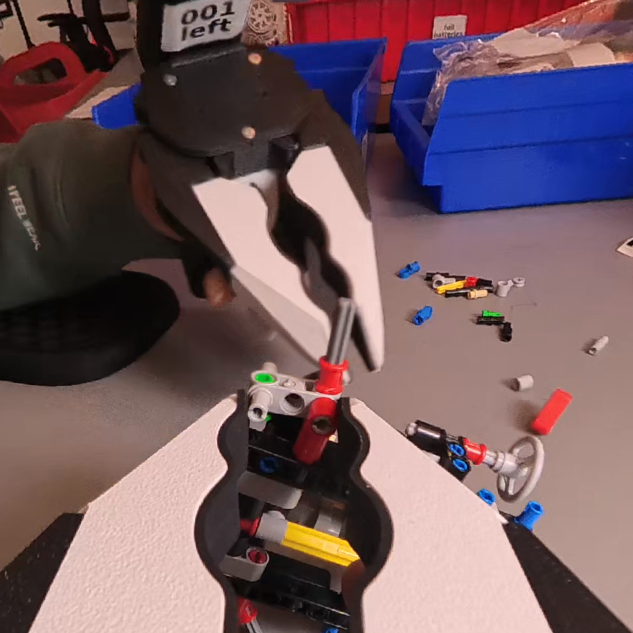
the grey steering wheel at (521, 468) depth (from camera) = 19.3 cm.
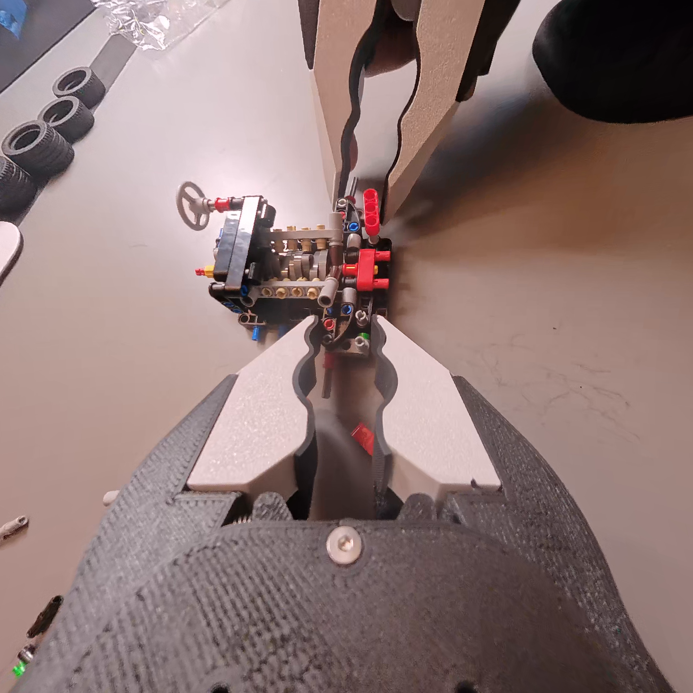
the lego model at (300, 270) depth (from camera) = 15.3 cm.
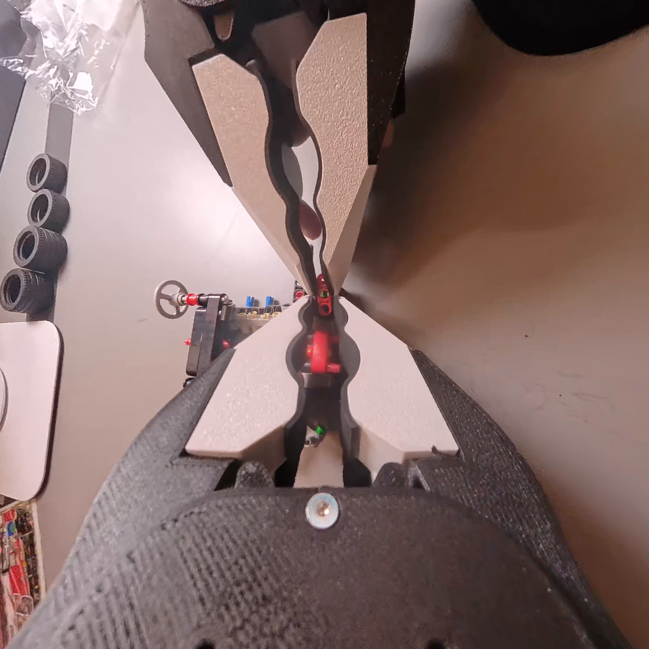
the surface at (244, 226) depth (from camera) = 20.9 cm.
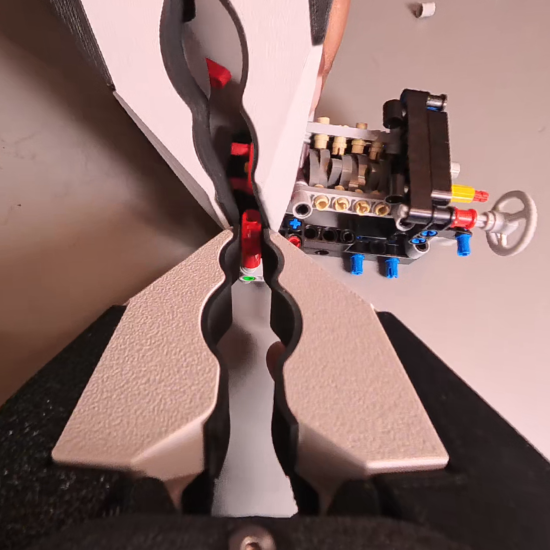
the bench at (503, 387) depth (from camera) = 17.7 cm.
